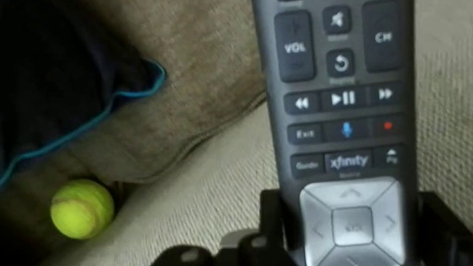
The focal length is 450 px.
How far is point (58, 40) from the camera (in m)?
0.36
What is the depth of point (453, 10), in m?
0.32
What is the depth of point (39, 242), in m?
0.53
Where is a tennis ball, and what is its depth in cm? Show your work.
Position in the image: (83, 206)
Edges: (58, 229), (105, 188)
Size in pixels = sqrt((105 - 58)**2 + (229 - 188)**2) = 62 px
True size ~ 6.3 cm
Depth = focal length * true size / size in pixels = 450 * 6.3 / 62 = 45.7 cm
